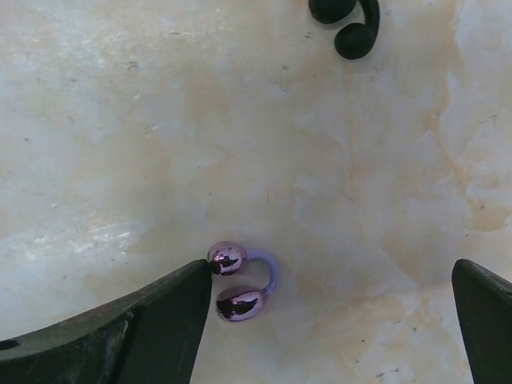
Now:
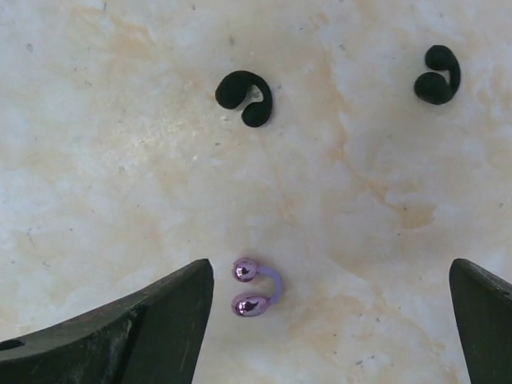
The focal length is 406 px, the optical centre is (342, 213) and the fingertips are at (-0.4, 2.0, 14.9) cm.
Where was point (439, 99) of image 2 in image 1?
out of view
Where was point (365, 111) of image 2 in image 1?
[477, 77]
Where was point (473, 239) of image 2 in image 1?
out of view
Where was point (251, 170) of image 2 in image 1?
[321, 116]
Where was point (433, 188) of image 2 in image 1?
out of view
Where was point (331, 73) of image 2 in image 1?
[453, 15]
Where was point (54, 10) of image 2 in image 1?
out of view
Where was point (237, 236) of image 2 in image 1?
[279, 200]
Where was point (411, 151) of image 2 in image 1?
[509, 140]
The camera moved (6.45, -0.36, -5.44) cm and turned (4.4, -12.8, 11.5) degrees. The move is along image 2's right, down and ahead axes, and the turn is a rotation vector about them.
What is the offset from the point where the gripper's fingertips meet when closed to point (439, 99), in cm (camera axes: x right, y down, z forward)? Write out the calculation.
Match in image 1: out of view, so can't triangulate
Depth by eye ≈ 19.5 cm
Right of the camera = (x - centre x) · depth / focal length = (439 - 342) · 19.5 / 406 = 4.7 cm
Down from the camera = (y - centre y) · depth / focal length = (99 - 213) · 19.5 / 406 = -5.5 cm
Offset = (right, down, depth) - fingertips = (4.7, -5.5, 19.5) - (-0.4, 2.0, 14.9) = (5.1, -7.5, 4.6) cm
Between the fingers? no
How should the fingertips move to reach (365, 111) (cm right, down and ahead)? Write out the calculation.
Match in image 1: (477, 77)
Lens distortion: small
Corrected for the turn = (477, 77) rotated by (-4.4, 12.8, -11.5) degrees = (551, 64)
Shift in x = 551 - 365 = 186 px
Pixels from centre = 551 - 342 = 209 px
Depth = (focal length · move right - pixels from centre · move ahead) / shift = (406 · 6.45 - 209 · (-5.44)) / 186 = (2618.7 - (-1136.96)) / 186 = 3755.66 / 186 = 20.2 cm
Right of the camera = (x - centre x) · depth / focal length = (365 - 342) · 20.2 / 406 = 1.1 cm
Down from the camera = (y - centre y) · depth / focal length = (111 - 213) · 20.2 / 406 = -5.1 cm
Offset = (right, down, depth) - fingertips = (1.1, -5.1, 20.2) - (-0.4, 2.0, 14.9) = (1.5, -7.1, 5.3) cm
Between the fingers? no
